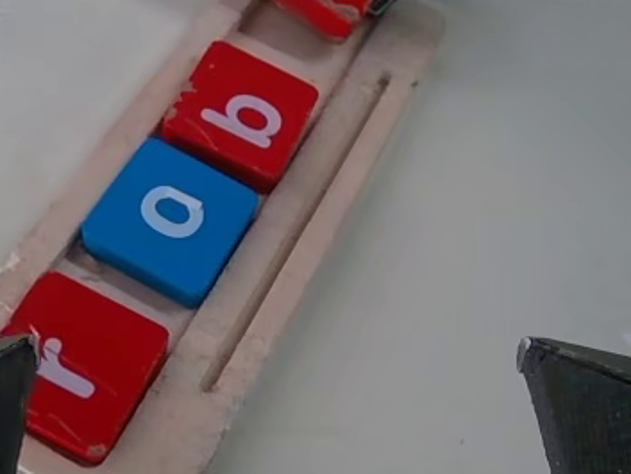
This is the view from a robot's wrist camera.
Question: Tell me the distance from the viewpoint to the wooden tray at column 313, row 247.
A) 29 cm B) 17 cm
Answer: B

Question: Tell me the distance from the viewpoint to pixel column 224, row 84.
A) 8 cm B) 4 cm C) 18 cm
Answer: C

Question: Tell me the distance from the viewpoint to pixel column 168, row 152.
A) 4 cm B) 17 cm C) 33 cm D) 9 cm
Answer: B

Question: Tell me the distance from the viewpoint to pixel column 249, row 102.
A) 27 cm B) 18 cm C) 12 cm D) 40 cm
Answer: B

Question: Tell me the distance from the viewpoint to pixel column 345, row 102.
A) 10 cm B) 38 cm C) 20 cm
Answer: C

Question: Tell me the distance from the viewpoint to pixel column 129, row 469.
A) 14 cm B) 25 cm
Answer: A

Question: The wooden tray at column 313, row 247 is how far from pixel column 249, row 102?
A) 16 cm B) 8 cm C) 4 cm
Answer: C

